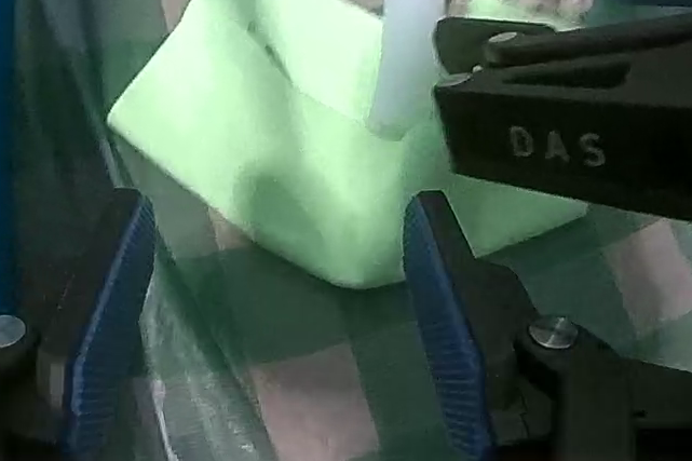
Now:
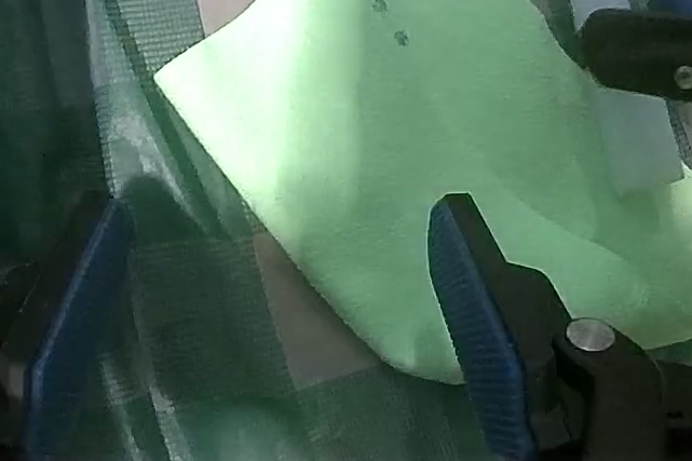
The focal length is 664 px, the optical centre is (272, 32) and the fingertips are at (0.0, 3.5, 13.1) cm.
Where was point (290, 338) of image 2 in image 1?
[283, 445]
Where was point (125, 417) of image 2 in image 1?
out of view
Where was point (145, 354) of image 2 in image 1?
[168, 456]
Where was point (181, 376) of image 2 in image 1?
out of view
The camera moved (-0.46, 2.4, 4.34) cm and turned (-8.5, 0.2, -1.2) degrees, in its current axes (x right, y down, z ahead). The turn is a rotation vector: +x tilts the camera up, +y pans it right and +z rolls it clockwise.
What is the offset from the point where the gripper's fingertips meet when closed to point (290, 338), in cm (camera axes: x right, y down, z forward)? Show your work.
In image 1: (283, 445)
Lens distortion: too large to triangulate
Depth ≈ 13.2 cm
Right of the camera ≈ 0.4 cm
Down from the camera ≈ 6.6 cm
From the fingertips = (right, down, depth) - fingertips = (0.4, 6.6, 13.2) - (0.0, 3.5, 13.1) = (0.4, 3.1, 0.1) cm
Between the fingers? no
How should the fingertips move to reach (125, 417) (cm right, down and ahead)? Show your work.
In image 1: out of view, so can't triangulate
Depth ≈ 12.5 cm
Right of the camera ≈ -3.2 cm
Down from the camera ≈ 8.4 cm
From the fingertips = (right, down, depth) - fingertips = (-3.2, 8.4, 12.5) - (0.0, 3.5, 13.1) = (-3.2, 4.9, -0.6) cm
Between the fingers? no
